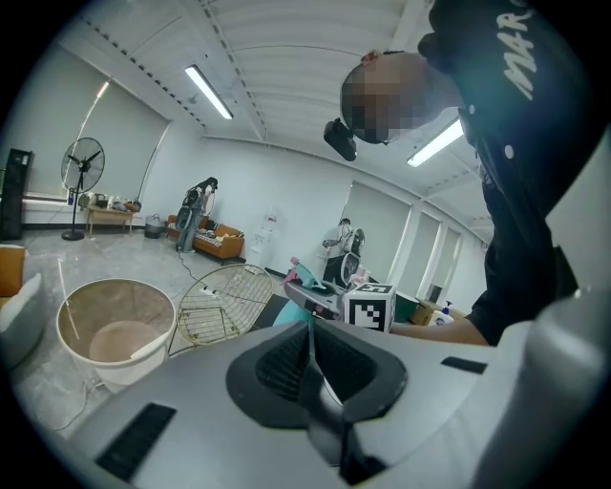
From where this photo was taken, how far away is the spot at <197, 244>? In centimeters, please. Format: JSON Answer: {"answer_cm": 235}
Estimate depth: the spot at <242, 205>. In centimeters, please. Format: JSON Answer: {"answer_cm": 289}
Can you tell how far the spot at <306, 235> is from the camera? In centimeters, please. Format: JSON Answer: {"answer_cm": 288}
If I'm looking through this camera, how far away is the spot at <431, 196>? In centimeters, please. Format: JSON Answer: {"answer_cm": 231}
What is the direct line distance between the spot at <242, 205> and the spot at <431, 196>? In centimeters, please. Format: JSON Answer: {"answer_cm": 400}
camera to the spot at <424, 278> longer than camera to the spot at <409, 318>? Format: JSON Answer: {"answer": true}
If I'm looking through this camera, how far away is the spot at <265, 201>? In centimeters, please. Format: JSON Answer: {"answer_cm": 287}
